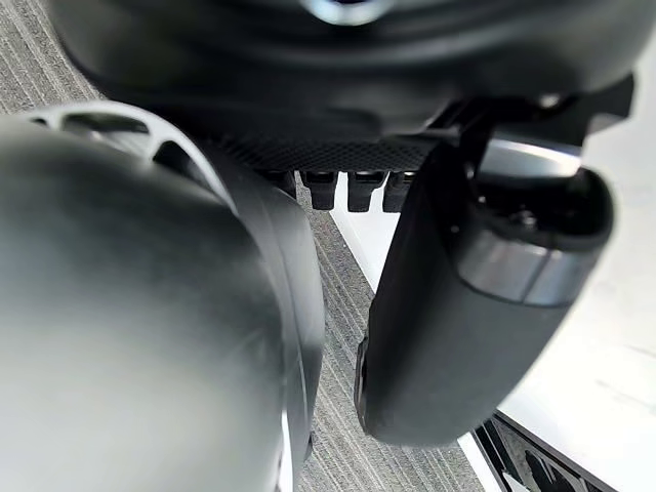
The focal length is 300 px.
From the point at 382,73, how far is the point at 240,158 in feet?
0.149

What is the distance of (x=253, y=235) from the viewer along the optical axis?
0.227 ft

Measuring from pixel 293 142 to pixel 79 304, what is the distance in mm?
50

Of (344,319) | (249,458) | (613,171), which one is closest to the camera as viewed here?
(249,458)

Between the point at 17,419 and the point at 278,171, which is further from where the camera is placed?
the point at 278,171

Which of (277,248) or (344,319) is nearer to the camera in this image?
(277,248)

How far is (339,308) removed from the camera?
55.3cm

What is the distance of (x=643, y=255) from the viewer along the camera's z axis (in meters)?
0.130

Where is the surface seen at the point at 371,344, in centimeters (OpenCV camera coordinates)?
(0.6, 1.9, 6.6)

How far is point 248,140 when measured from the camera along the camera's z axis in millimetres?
66

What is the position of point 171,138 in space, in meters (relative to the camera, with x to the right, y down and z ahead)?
(-0.034, -0.024, 0.061)

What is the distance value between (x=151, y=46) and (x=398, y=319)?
0.184ft

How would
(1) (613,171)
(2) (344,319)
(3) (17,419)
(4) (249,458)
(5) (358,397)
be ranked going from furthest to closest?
1. (2) (344,319)
2. (1) (613,171)
3. (5) (358,397)
4. (4) (249,458)
5. (3) (17,419)

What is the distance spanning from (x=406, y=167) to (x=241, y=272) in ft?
0.163

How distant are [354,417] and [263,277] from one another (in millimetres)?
579

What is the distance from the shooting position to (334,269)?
549 mm

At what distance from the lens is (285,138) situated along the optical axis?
6.4 centimetres

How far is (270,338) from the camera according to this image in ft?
0.207

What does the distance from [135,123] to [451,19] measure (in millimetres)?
59

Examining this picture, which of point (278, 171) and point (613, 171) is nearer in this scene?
point (278, 171)

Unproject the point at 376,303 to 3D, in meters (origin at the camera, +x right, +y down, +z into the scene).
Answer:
(0.008, 0.010, 0.066)

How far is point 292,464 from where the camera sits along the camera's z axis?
0.070m

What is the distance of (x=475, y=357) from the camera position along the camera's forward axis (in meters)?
0.050
